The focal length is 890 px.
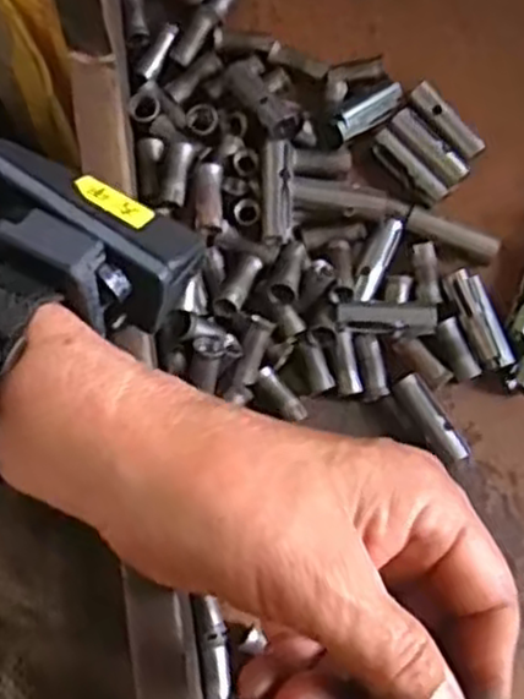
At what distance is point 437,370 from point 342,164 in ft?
0.28

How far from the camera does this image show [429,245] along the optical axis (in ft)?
1.13

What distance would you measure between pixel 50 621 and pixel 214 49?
0.23m

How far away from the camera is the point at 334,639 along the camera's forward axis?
0.22m

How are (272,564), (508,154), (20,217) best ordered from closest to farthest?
(272,564)
(20,217)
(508,154)

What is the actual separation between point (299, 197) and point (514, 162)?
3.65 inches

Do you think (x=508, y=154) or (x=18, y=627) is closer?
(x=18, y=627)

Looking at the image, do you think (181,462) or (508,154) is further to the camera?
(508,154)

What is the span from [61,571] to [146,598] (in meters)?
0.07

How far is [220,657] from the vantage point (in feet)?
1.04

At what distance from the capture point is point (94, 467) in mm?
227

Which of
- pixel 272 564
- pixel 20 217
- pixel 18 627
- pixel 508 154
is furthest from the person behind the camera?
pixel 508 154

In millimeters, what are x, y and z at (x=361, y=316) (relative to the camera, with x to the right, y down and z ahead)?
(37, -12, 331)

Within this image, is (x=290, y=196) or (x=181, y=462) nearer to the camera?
(x=181, y=462)

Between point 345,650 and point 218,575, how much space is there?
36 mm

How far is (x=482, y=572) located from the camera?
23.8 centimetres

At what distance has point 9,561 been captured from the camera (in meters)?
0.33

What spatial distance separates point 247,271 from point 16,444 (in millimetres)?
125

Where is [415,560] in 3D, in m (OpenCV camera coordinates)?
(0.042, 0.057, 0.239)

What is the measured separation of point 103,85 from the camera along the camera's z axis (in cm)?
30.9

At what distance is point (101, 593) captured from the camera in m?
0.33

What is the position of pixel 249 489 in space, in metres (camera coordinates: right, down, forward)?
(-0.003, 0.034, 0.216)

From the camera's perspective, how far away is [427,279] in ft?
1.11
